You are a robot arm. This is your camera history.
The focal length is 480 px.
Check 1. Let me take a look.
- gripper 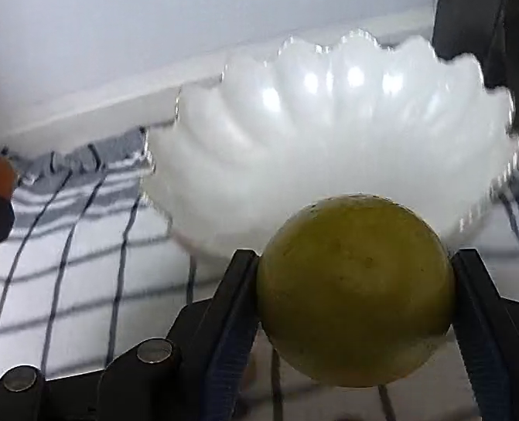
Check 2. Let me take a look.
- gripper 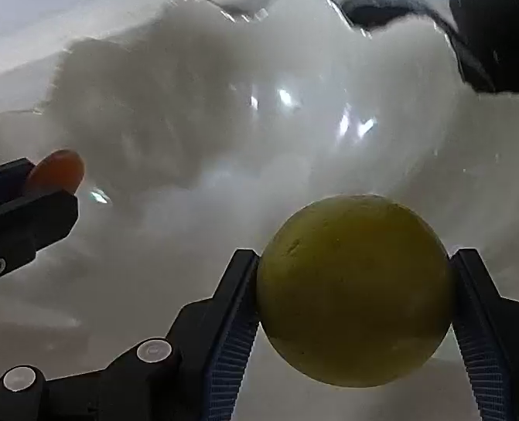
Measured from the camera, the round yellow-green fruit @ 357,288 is 9.5 cm away.
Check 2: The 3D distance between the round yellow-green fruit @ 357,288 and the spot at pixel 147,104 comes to 17.9 cm.
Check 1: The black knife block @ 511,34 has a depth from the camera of 31.7 cm.
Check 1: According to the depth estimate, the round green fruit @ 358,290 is 9.3 cm from the camera.
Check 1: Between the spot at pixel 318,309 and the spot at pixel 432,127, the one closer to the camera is the spot at pixel 318,309.
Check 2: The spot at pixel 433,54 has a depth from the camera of 18.3 cm.
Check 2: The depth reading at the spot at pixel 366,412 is 17.9 cm.
